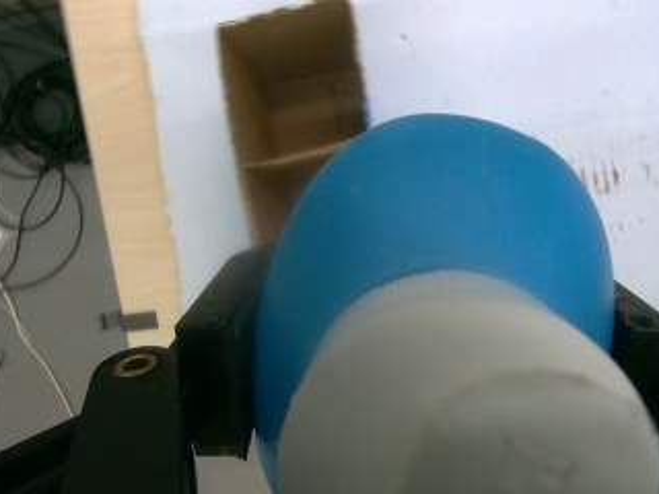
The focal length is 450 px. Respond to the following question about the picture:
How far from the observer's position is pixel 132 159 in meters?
0.522

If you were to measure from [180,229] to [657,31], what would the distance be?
1.809ft

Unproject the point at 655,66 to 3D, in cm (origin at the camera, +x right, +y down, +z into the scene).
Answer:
(33.9, -18.8, 44.0)

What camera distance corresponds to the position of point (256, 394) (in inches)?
3.11

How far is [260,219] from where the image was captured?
1.148ft

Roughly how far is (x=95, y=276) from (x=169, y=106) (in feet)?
2.990

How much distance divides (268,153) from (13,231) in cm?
114.4

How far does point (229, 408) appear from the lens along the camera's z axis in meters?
0.074

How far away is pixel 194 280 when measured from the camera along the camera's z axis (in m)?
0.523

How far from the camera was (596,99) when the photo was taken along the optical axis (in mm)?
449

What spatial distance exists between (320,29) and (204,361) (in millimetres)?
341

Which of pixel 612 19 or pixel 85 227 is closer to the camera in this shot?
pixel 612 19

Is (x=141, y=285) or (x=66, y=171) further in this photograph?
(x=66, y=171)

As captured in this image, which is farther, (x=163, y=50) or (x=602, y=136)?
(x=163, y=50)

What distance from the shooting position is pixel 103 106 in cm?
51.9

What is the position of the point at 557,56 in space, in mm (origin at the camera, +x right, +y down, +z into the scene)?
(237, -199, 449)

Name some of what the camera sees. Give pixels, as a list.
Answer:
- bottle (437, 278)

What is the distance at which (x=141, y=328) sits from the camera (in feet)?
1.796
